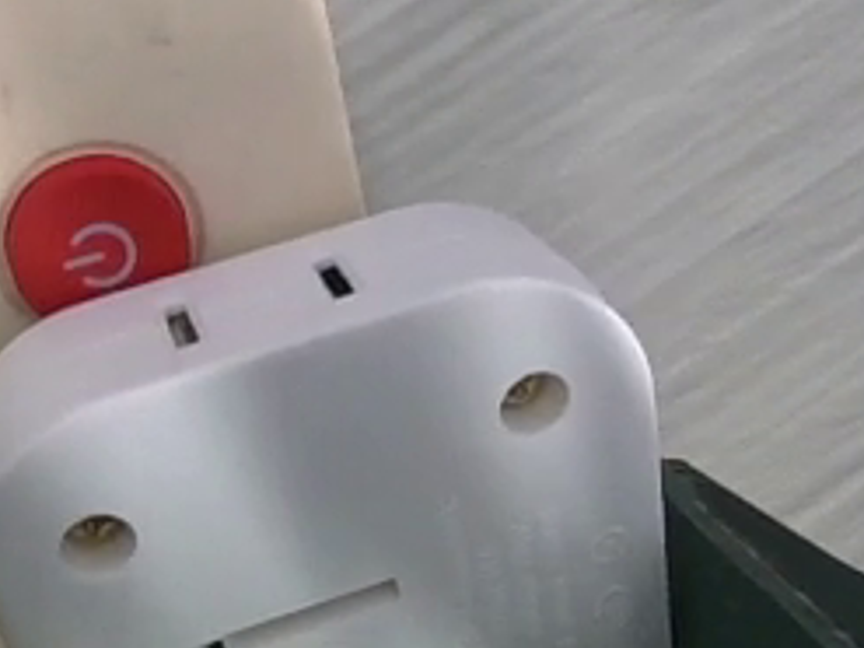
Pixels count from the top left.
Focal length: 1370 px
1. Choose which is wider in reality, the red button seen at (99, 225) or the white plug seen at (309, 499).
the white plug
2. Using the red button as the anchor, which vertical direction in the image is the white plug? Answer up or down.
down
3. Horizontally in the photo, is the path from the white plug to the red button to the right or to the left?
left
